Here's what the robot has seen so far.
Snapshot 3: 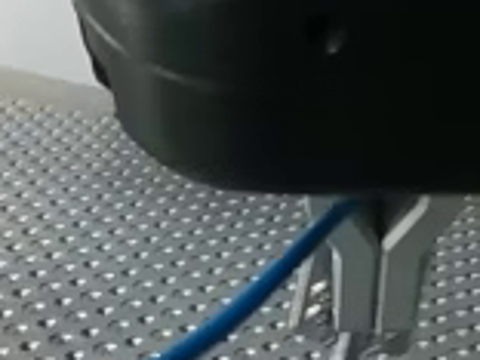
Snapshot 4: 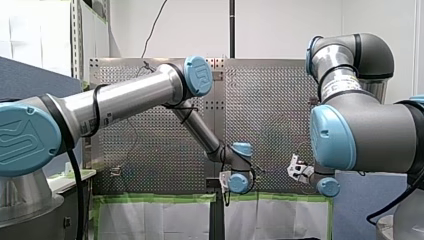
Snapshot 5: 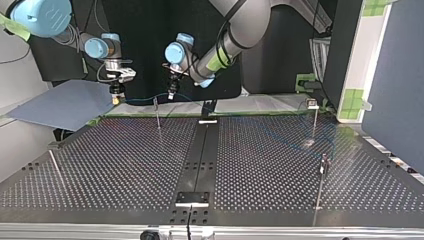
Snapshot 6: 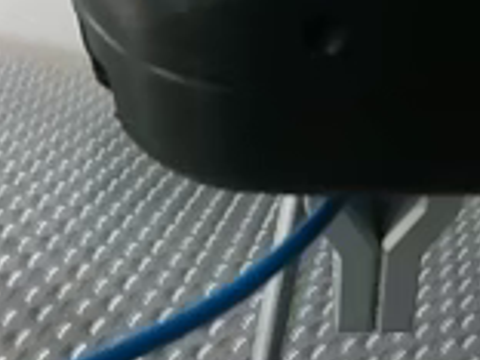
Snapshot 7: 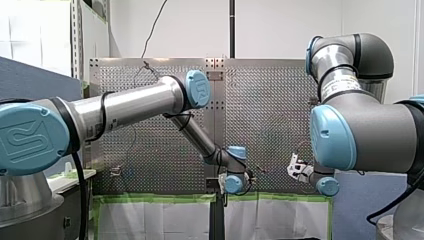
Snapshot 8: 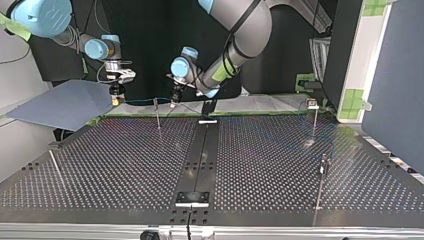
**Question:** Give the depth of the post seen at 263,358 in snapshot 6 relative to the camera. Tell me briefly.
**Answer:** 0.248m.

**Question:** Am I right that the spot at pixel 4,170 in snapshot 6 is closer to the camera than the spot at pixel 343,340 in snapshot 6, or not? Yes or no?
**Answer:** no

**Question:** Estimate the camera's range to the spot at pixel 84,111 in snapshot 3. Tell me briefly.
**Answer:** It's 0.676m away.

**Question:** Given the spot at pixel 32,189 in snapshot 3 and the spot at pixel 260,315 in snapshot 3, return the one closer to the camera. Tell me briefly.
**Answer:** I'd say the spot at pixel 260,315 in snapshot 3.

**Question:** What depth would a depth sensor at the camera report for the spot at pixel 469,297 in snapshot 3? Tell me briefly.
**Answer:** Somewhere near 0.503m.

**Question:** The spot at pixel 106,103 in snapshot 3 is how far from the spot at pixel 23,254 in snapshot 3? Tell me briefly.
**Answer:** Estimated: 0.241m.

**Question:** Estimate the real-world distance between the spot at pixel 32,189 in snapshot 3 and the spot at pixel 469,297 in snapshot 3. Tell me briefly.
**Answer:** I get 0.256m.

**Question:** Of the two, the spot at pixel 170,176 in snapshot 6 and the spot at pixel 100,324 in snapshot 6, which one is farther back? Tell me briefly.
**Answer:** Farther: the spot at pixel 170,176 in snapshot 6

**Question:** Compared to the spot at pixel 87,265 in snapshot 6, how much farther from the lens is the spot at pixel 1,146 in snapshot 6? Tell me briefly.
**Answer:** By about 0.117m.

